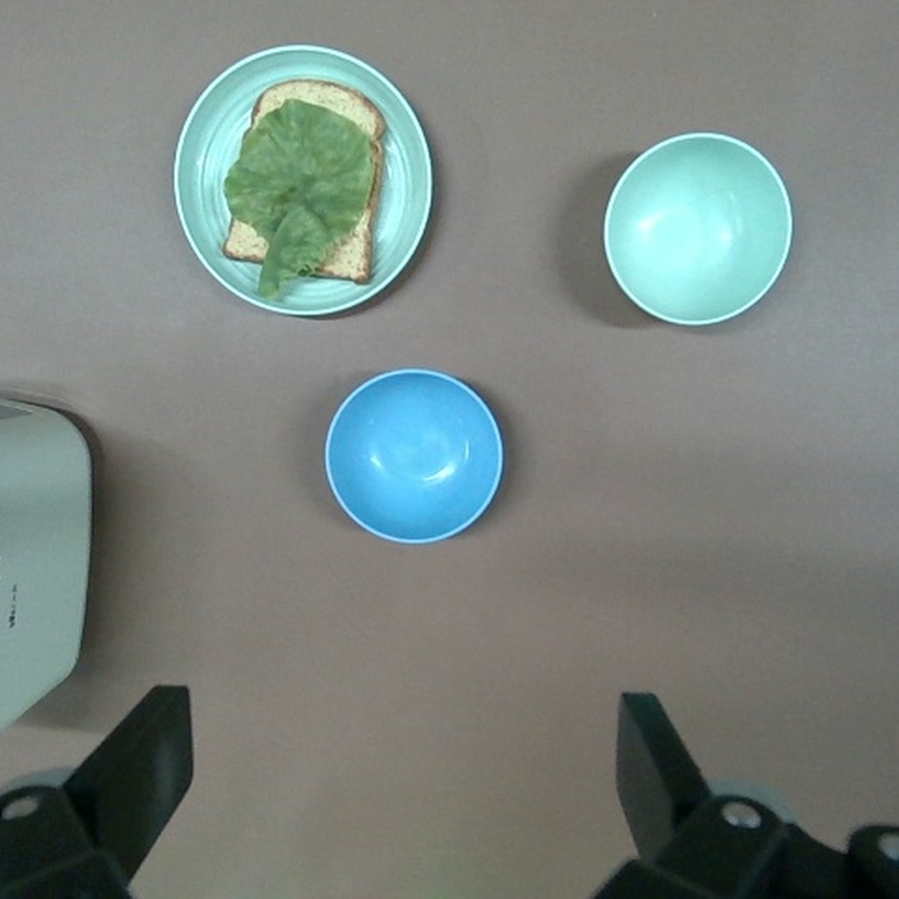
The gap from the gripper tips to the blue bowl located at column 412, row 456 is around 45 centimeters.
